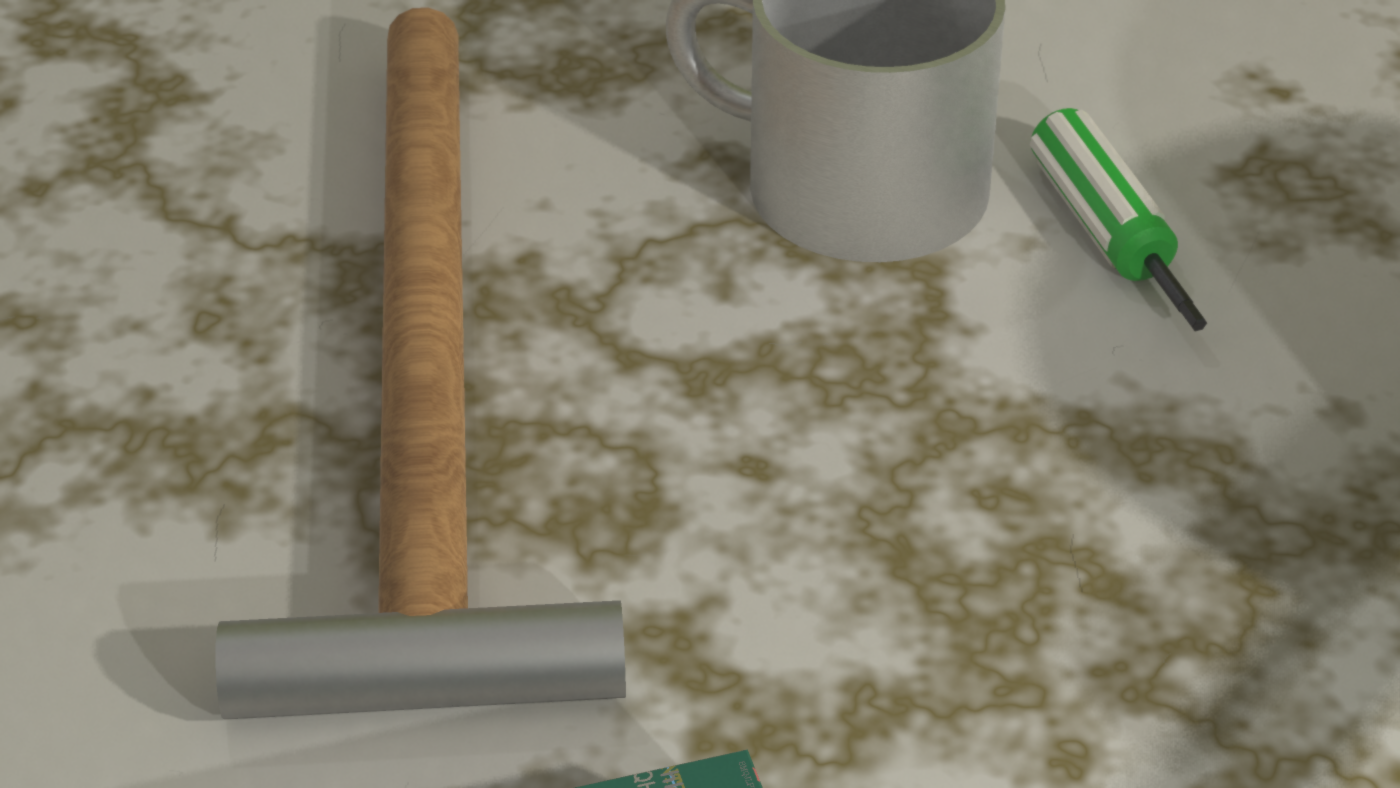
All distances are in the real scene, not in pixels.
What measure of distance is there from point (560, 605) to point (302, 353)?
0.16 metres

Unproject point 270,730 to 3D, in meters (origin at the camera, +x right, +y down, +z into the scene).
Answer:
(-0.118, 0.092, 0.786)

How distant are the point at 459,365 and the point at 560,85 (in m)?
0.17

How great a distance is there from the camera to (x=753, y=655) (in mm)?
807

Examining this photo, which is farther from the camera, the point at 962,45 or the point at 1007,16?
the point at 1007,16

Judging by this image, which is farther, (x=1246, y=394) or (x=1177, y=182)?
(x=1177, y=182)

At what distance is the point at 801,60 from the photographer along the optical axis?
2.939 feet

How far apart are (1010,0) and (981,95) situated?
14.9cm

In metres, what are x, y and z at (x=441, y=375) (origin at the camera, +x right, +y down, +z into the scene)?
(-0.077, -0.006, 0.860)

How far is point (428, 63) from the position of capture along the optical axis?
97.8 cm

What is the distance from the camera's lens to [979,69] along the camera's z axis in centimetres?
90.5

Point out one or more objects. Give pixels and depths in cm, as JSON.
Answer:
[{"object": "mug", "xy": [862, 125], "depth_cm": 90.2}]

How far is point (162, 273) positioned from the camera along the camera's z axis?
93.4 centimetres

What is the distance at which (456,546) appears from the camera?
31.92 inches

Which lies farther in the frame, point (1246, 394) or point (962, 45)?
point (962, 45)

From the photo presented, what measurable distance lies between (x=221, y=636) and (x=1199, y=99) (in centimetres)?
41.7

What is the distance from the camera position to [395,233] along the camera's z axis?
0.91 m

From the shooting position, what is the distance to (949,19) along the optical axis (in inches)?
37.61
